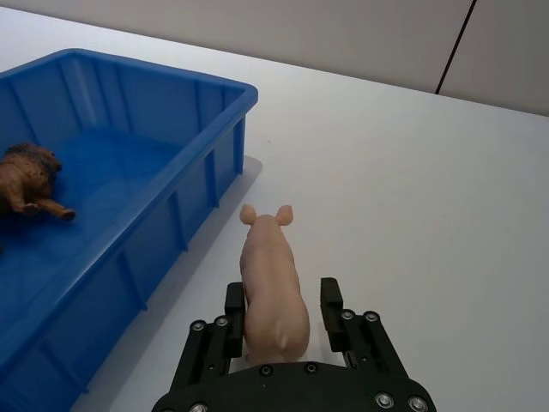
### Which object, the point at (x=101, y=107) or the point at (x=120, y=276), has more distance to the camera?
point at (x=101, y=107)

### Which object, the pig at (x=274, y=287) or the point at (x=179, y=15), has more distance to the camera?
point at (x=179, y=15)

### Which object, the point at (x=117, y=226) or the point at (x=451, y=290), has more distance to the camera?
point at (x=451, y=290)

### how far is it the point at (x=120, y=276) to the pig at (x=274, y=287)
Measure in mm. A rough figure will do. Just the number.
75

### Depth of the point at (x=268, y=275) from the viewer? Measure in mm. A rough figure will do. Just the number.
169

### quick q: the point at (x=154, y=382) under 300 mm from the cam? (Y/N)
Y.

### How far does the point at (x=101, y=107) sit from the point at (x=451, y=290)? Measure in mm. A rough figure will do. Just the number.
334

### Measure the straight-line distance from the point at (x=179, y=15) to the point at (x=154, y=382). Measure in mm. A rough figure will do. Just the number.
530

